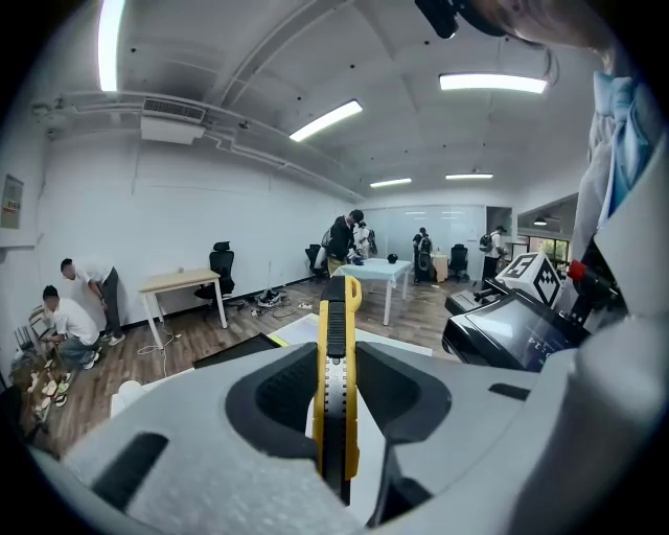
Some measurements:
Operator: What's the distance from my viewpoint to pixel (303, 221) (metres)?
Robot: 4.025 metres
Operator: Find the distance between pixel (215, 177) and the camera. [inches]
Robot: 86.2 inches
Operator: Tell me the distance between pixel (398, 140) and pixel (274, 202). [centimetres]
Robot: 335.6 centimetres
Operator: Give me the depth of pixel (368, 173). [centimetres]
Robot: 515.8 centimetres
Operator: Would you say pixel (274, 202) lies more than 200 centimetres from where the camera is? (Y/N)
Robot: Y
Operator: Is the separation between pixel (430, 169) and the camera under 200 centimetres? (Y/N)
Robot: N
